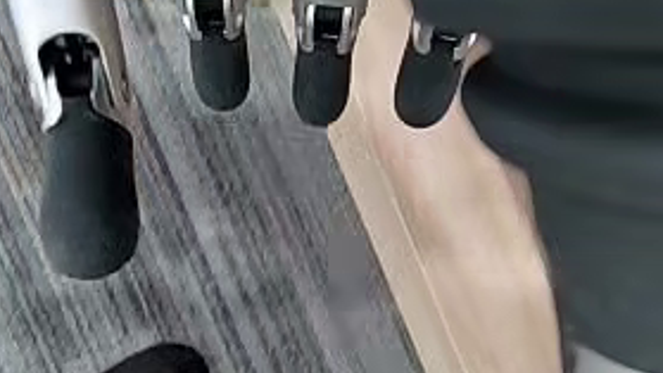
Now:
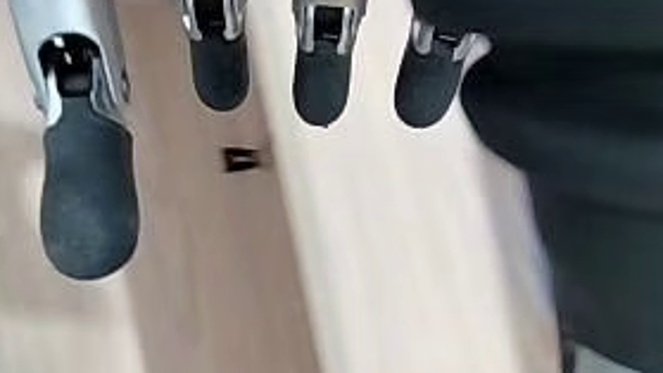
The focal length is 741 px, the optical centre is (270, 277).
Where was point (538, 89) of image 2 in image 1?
on the gripper
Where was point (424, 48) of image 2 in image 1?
on the gripper
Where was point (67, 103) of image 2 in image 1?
on the gripper
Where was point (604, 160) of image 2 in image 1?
on the gripper
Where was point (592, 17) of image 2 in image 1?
on the gripper
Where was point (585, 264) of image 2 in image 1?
on the gripper
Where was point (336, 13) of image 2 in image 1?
on the gripper
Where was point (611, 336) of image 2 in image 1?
on the gripper
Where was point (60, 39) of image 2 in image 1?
on the gripper
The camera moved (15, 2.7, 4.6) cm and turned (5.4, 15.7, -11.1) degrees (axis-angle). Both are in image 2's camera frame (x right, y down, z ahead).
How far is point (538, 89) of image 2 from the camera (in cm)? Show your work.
Same point in image 1: it moves with the camera, so can't triangulate
Depth by eye: about 5.7 cm
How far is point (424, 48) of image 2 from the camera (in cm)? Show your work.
Same point in image 1: it moves with the camera, so can't triangulate
Depth by eye: about 14.8 cm
